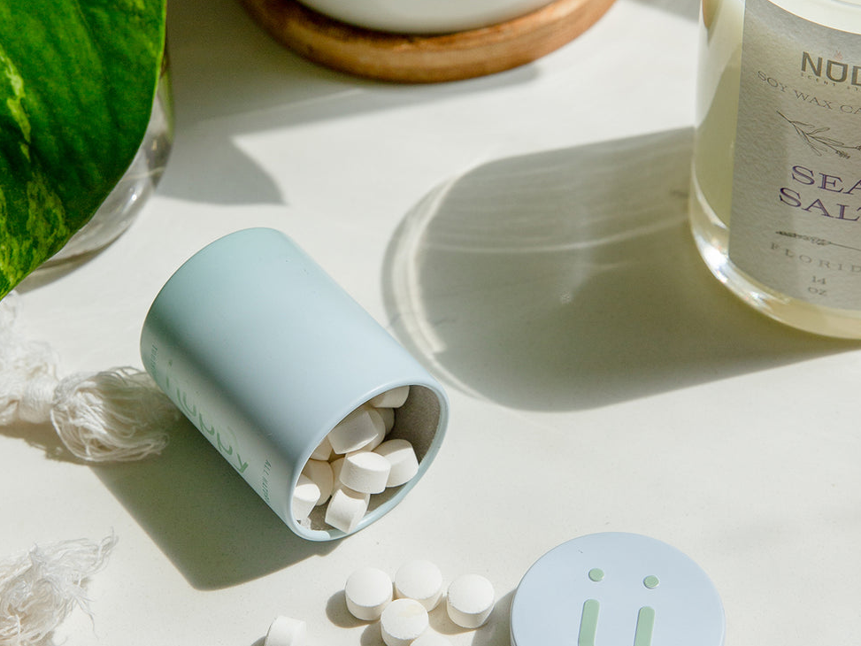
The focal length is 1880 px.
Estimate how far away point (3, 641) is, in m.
0.422
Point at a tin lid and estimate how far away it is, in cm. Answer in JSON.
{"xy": [616, 632], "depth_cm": 40.6}
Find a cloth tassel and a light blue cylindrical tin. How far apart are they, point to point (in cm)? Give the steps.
Cloth tassel: at (59, 403), depth ≈ 44.8 cm
Light blue cylindrical tin: at (280, 366), depth ≈ 41.2 cm
Gap in the image plane ≈ 5.5 cm
Depth gap = 44.8 − 41.2 = 3.6 cm
Straight-line distance = √(gap in the image plane² + depth gap²) = √(5.5² + 3.6²) = 6.6 cm
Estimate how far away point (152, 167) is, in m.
0.495
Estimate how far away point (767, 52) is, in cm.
40.0
